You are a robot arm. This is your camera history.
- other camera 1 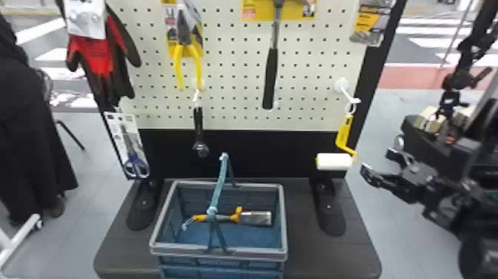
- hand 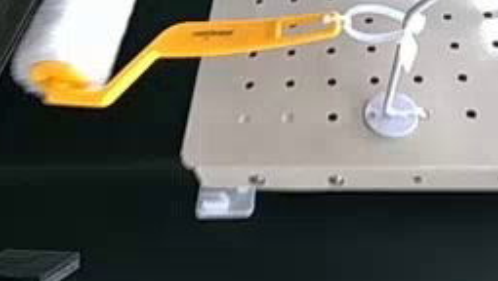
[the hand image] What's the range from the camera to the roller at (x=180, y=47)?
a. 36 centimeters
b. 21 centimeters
b. 21 centimeters
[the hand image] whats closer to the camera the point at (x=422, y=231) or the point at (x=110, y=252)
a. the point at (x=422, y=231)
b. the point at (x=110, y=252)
a. the point at (x=422, y=231)
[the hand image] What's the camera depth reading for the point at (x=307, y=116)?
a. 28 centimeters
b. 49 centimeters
a. 28 centimeters
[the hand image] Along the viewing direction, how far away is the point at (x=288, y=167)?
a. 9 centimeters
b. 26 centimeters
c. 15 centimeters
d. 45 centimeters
b. 26 centimeters
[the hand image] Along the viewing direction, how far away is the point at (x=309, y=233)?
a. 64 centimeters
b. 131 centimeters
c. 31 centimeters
c. 31 centimeters
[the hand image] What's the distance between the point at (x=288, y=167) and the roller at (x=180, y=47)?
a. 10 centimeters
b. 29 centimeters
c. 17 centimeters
a. 10 centimeters
